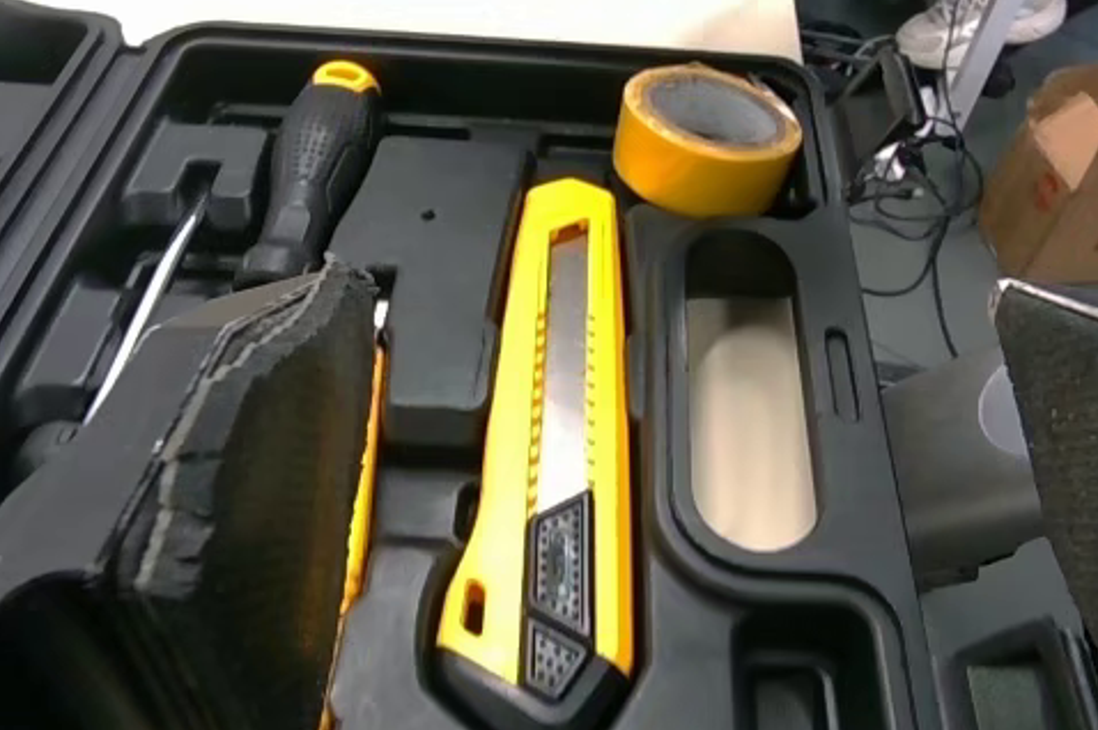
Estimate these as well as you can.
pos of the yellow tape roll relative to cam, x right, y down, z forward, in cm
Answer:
1.9, -5.5, 22.2
